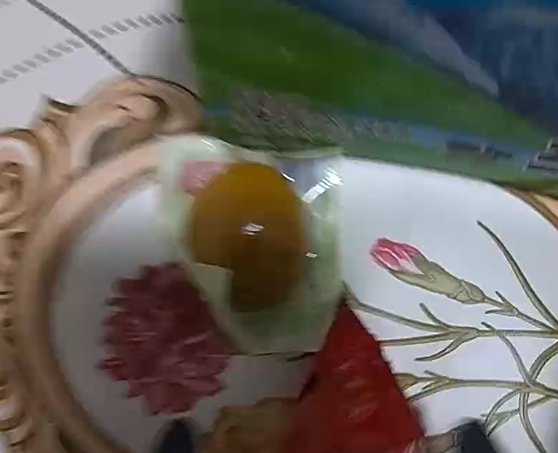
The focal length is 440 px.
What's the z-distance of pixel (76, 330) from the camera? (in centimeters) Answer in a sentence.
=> The distance from the camera to pixel (76, 330) is 13.7 cm.
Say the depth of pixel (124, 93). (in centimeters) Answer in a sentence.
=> Relative to the camera, pixel (124, 93) sits at a depth of 15.2 cm.
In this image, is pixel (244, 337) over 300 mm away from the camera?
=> no
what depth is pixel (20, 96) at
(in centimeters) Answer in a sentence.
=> Seen from the camera, pixel (20, 96) lies at a depth of 14.9 cm.
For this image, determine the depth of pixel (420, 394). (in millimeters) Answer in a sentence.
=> Pixel (420, 394) lies at roughly 132 mm from the camera.
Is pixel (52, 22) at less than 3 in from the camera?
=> no
